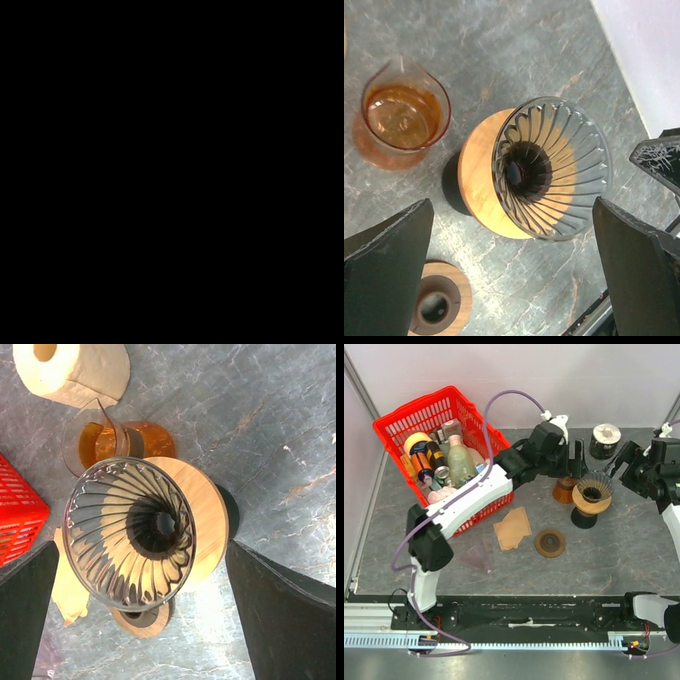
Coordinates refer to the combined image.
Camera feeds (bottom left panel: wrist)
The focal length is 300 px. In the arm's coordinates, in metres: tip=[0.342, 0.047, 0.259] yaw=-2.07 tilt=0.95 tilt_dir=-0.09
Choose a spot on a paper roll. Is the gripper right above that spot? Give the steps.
Paper roll: pixel (73, 368)
Spot straight below the gripper: (205, 528)
Error right in the picture ≈ -0.162 m
Error up in the picture ≈ 0.171 m
Picture right, in the arm's axes = (cos(yaw), sin(yaw)) = (cos(-2.07), sin(-2.07)) = (-0.479, -0.878)
Picture up, in the arm's axes = (-sin(yaw), cos(yaw)) = (0.878, -0.479)
Move = error right * picture right + error up * picture up = -0.162 * (-0.479, -0.878) + 0.171 * (0.878, -0.479) = (0.228, 0.060) m
New position = tip + move = (0.342, 0.047) + (0.228, 0.060) = (0.570, 0.107) m
Distance to move = sqrt(0.228^2 + 0.060^2) = 0.236 m
Lined up (within 0.02 m)? 0.236 >= 0.02, so no
